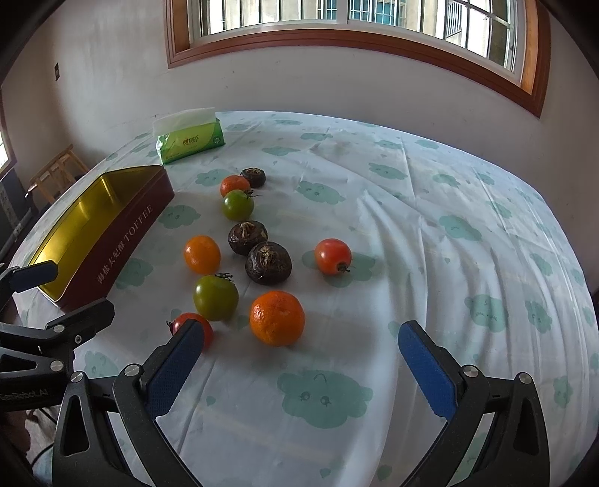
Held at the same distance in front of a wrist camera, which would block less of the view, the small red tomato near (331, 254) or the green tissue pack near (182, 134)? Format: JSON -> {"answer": "the small red tomato"}
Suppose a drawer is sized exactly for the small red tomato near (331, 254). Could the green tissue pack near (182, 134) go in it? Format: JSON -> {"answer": "no"}
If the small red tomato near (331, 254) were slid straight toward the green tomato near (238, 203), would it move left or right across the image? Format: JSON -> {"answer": "left"}
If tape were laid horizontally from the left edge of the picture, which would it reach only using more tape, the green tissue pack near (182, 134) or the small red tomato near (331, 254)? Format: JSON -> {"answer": "the small red tomato"}
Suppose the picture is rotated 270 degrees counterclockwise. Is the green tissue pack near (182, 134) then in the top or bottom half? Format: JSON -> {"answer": "top"}
